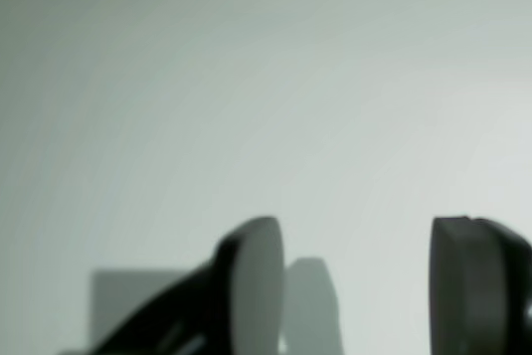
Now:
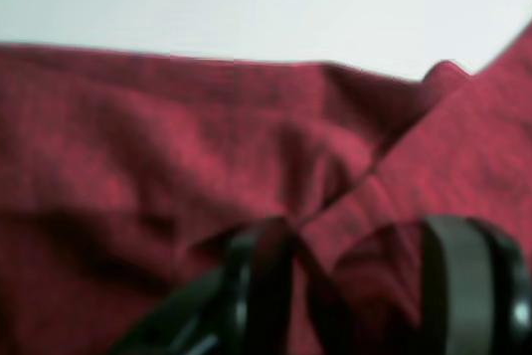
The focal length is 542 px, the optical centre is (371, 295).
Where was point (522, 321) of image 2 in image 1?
on the gripper
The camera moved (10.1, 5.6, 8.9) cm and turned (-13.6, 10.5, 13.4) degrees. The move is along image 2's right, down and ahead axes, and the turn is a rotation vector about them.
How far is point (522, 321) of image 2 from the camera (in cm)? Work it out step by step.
Match in image 1: it moves with the camera, so can't triangulate
Depth by eye ≈ 8.6 cm
